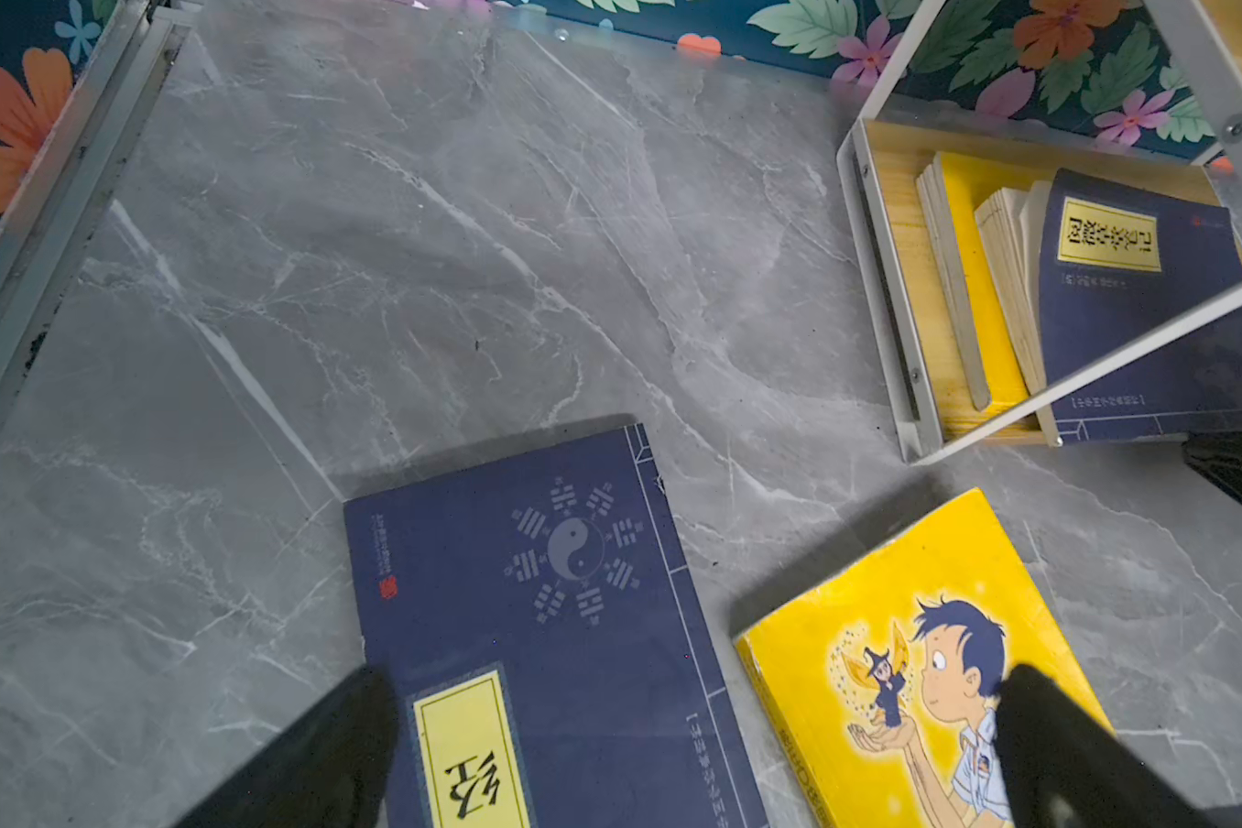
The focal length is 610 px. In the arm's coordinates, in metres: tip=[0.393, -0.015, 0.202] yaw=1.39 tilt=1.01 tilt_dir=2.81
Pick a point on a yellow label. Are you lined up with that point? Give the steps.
Yellow label: at (1110, 235)
Where the gripper would land, going straight down: (585, 721)
Offset right in the image ≈ 0.260 m
Offset up in the image ≈ 0.215 m
Image right, in the arm's axes = (cos(yaw), sin(yaw)) = (cos(1.39), sin(1.39)) = (0.180, 0.984)
Image up, in the arm's axes = (-sin(yaw), cos(yaw)) = (-0.984, 0.180)
Move = offset right × image right + offset up × image up = 0.260 × (0.180, 0.984) + 0.215 × (-0.984, 0.180) = (-0.165, 0.295) m
New position = tip + move = (0.393, -0.015) + (-0.165, 0.295) = (0.228, 0.280) m
Length of the move = √((-0.165)² + 0.295²) = 0.338 m
Lined up (within 0.02 m)? 0.338 ≥ 0.02, so no
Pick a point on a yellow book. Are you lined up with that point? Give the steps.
Yellow book: at (968, 272)
Where the gripper would land, going straight down: (585, 721)
Offset right in the image ≈ 0.184 m
Offset up in the image ≈ 0.197 m
Image right, in the arm's axes = (cos(yaw), sin(yaw)) = (cos(1.39), sin(1.39)) = (0.180, 0.984)
Image up, in the arm's axes = (-sin(yaw), cos(yaw)) = (-0.984, 0.180)
Move = offset right × image right + offset up × image up = 0.184 × (0.180, 0.984) + 0.197 × (-0.984, 0.180) = (-0.161, 0.217) m
New position = tip + move = (0.393, -0.015) + (-0.161, 0.217) = (0.232, 0.202) m
Length of the move = √((-0.161)² + 0.217²) = 0.270 m
Lined up (within 0.02 m)? 0.270 ≥ 0.02, so no
